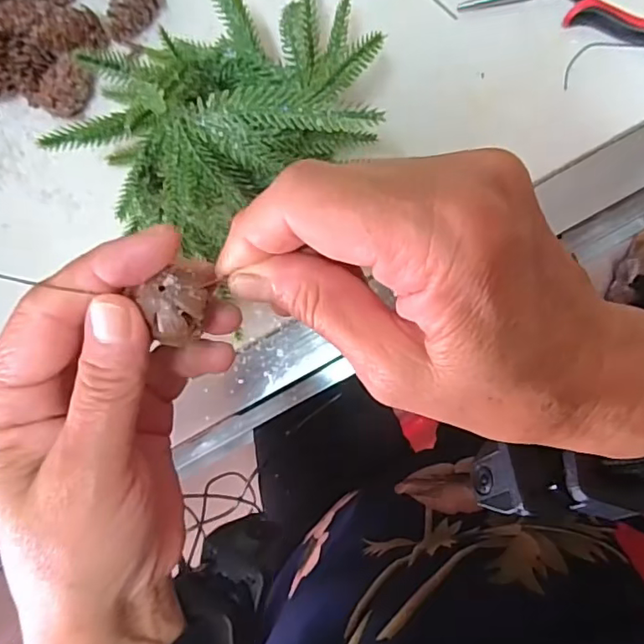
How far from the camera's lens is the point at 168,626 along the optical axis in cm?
21.6

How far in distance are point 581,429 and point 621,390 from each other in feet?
0.052

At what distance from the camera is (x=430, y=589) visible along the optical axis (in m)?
0.259

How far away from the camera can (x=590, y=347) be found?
0.486 feet

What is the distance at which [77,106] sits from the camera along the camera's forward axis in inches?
12.82

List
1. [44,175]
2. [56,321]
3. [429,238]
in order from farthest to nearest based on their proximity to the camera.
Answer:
[44,175]
[56,321]
[429,238]

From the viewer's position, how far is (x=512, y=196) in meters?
0.132

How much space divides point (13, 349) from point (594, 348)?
16.8 cm

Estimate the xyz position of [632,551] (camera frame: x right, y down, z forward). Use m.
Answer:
(0.164, 0.121, 0.273)

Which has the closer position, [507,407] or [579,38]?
[507,407]

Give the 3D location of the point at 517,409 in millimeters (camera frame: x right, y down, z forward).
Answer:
(54, 24, 147)

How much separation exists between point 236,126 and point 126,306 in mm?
103

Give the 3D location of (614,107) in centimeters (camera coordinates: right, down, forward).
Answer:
(15.5, -11.2, 28.7)

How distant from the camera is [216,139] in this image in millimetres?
237

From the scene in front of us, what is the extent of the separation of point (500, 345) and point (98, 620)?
0.153 metres

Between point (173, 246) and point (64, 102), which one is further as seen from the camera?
point (64, 102)

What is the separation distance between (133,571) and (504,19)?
0.313m

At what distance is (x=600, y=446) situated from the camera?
15.9cm

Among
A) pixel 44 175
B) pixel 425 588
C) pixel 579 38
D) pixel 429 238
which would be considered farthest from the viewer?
pixel 44 175

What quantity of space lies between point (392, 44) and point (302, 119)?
0.117 metres

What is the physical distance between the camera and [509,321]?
13.4 centimetres

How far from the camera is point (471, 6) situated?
0.302 m

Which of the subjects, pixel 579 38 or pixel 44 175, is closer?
pixel 579 38
